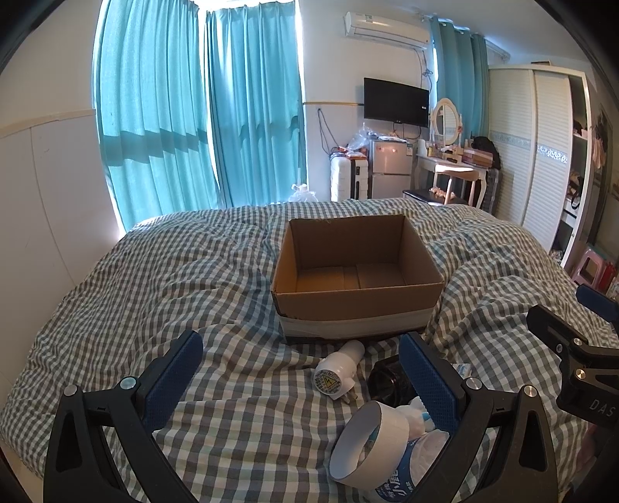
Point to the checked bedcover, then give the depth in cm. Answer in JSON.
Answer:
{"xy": [155, 279], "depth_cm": 42.0}

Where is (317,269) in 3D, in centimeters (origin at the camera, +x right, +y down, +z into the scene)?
(3.4, 0.9, 47.5)

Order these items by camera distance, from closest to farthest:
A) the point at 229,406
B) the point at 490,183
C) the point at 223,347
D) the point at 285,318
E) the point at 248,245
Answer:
the point at 229,406
the point at 223,347
the point at 285,318
the point at 248,245
the point at 490,183

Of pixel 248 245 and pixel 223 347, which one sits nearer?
pixel 223 347

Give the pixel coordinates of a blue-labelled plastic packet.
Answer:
[410, 464]

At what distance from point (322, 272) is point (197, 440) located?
0.371 metres

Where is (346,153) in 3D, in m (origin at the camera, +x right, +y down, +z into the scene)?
(0.410, -0.985, 1.900)

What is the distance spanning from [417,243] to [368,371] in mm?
211

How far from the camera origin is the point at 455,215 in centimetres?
67.9

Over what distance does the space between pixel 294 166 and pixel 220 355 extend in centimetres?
235.7

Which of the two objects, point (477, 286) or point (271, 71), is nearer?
point (477, 286)

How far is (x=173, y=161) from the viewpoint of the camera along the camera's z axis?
1.293 m

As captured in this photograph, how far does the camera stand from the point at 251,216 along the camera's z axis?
715 millimetres

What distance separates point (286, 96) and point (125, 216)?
6.136ft

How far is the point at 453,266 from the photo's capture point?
1.389 ft

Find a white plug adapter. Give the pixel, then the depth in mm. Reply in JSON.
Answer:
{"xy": [337, 370], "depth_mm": 238}

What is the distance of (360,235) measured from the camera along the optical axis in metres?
0.434

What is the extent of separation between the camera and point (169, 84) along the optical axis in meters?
1.043

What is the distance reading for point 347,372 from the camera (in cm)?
24.2

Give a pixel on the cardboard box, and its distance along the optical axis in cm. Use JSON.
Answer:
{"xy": [358, 267], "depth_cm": 46.4}

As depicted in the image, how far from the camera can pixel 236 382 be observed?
227 mm
